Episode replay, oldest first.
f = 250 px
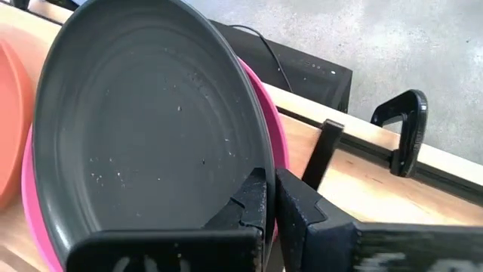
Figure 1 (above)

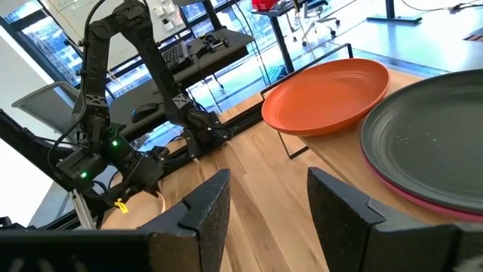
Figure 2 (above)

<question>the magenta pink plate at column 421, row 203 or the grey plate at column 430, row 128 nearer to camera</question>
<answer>the magenta pink plate</answer>
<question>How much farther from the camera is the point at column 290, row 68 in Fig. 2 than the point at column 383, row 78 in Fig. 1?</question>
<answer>72.0 inches</answer>
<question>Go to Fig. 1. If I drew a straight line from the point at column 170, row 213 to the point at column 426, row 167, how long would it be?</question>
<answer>10.9 inches</answer>
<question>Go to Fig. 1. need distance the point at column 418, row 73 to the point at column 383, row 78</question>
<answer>5.6 inches</answer>
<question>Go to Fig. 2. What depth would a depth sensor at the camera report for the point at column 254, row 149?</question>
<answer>25.7 inches</answer>
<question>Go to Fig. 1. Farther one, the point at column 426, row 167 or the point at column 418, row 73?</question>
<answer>the point at column 418, row 73</answer>
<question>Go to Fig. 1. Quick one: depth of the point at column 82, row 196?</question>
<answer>6.8 inches</answer>
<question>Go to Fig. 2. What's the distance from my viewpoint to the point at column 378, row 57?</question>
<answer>95.5 inches</answer>
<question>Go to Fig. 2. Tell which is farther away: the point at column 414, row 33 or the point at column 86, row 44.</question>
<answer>the point at column 414, row 33</answer>
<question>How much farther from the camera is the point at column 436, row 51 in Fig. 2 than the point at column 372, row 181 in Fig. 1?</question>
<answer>71.9 inches</answer>
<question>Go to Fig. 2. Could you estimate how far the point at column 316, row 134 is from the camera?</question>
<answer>13.1 inches</answer>
